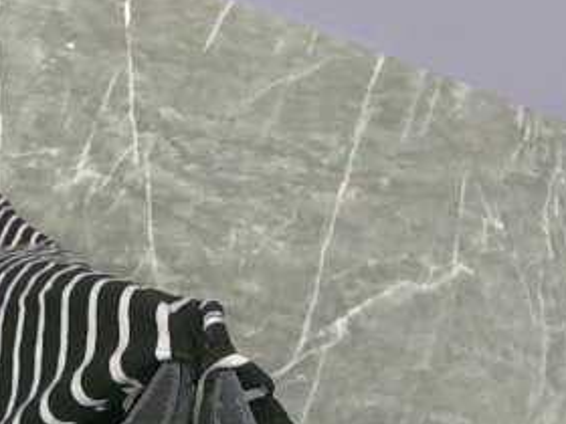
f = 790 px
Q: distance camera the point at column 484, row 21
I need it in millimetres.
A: 713 mm
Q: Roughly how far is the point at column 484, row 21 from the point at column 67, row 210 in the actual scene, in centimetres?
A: 40.1 cm
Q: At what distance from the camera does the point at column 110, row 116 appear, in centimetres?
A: 58.4 cm
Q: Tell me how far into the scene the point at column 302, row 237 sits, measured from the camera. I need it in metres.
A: 0.620 m
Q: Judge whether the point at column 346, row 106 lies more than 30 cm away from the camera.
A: yes
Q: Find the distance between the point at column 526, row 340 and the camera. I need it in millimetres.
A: 685 mm
